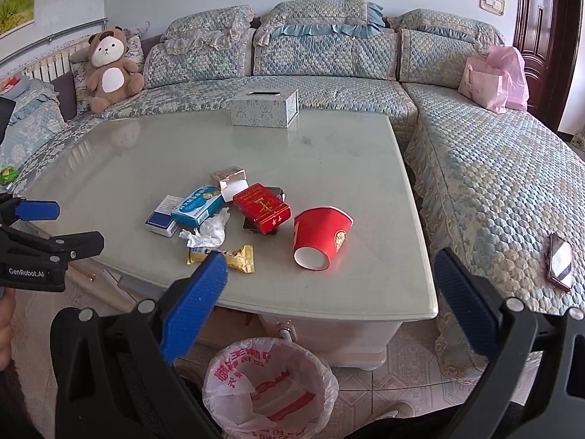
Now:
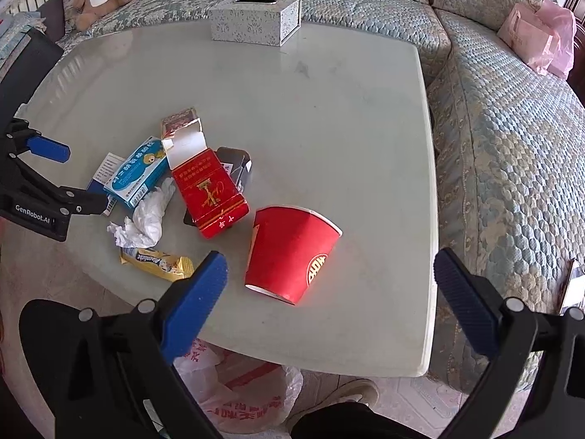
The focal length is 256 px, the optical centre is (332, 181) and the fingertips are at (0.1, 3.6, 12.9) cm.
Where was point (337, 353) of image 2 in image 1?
[365, 302]
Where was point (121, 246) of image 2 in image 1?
[191, 246]
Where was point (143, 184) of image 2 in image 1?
[206, 210]
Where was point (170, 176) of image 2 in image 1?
[227, 206]
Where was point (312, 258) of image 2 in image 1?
[336, 232]
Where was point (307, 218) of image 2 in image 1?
[330, 211]
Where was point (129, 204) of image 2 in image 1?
[196, 220]
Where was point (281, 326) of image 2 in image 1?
[319, 288]
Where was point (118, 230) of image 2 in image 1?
[190, 235]
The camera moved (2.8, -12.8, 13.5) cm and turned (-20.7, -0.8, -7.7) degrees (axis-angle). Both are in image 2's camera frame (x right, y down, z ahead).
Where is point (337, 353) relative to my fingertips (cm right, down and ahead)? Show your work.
Match in image 1: (365, 302)
Lens distortion: too large to triangulate
Estimated depth ≈ 21.5 cm
Right of the camera ≈ 0.5 cm
Down from the camera ≈ 17.3 cm
From the fingertips = (right, down, depth) - fingertips = (0.5, 17.3, 21.5) - (0.1, 3.6, 12.9) = (0.4, 13.7, 8.6) cm
Between the fingers? no
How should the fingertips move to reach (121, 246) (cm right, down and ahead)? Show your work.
Match in image 1: (191, 246)
Lens distortion: too large to triangulate
Estimated depth ≈ 20.9 cm
Right of the camera ≈ -24.0 cm
Down from the camera ≈ 7.4 cm
From the fingertips = (right, down, depth) - fingertips = (-24.0, 7.4, 20.9) - (0.1, 3.6, 12.9) = (-24.1, 3.8, 8.0) cm
Between the fingers? no
